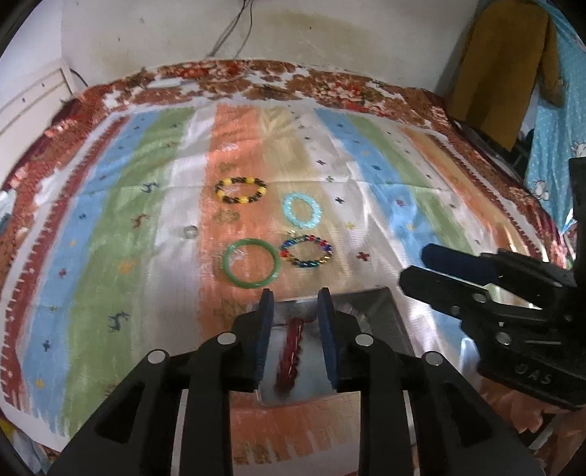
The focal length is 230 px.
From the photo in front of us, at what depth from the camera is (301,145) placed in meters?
0.505

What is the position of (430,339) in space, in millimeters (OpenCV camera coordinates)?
(179, 132, 245)

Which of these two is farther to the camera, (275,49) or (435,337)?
(275,49)

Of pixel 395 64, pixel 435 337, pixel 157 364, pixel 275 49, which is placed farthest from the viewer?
pixel 395 64

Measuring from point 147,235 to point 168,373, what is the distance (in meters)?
0.285

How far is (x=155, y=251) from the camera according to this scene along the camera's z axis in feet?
0.895

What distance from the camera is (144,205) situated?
32.0 centimetres

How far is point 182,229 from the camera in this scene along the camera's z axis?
306mm

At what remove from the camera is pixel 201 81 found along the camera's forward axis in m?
0.699

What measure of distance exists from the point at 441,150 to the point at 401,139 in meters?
0.224

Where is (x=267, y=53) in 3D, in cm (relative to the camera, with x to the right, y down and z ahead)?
(-11.5, -82.2, 79.2)

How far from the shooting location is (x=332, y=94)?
0.795 m

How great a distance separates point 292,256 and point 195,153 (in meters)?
0.307

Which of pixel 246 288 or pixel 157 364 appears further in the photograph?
pixel 246 288

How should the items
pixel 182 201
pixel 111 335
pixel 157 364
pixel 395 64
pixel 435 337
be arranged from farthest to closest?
1. pixel 395 64
2. pixel 182 201
3. pixel 435 337
4. pixel 111 335
5. pixel 157 364

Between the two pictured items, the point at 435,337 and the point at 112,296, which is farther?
the point at 435,337

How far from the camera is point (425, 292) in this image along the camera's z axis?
10.5cm

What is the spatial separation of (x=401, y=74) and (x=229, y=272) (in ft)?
4.322

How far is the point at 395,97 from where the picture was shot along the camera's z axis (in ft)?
2.932

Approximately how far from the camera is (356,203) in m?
0.401

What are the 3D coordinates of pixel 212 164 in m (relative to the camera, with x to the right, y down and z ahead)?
(-0.155, -0.140, 0.413)

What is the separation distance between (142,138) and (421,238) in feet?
2.155

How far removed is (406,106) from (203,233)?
1080mm
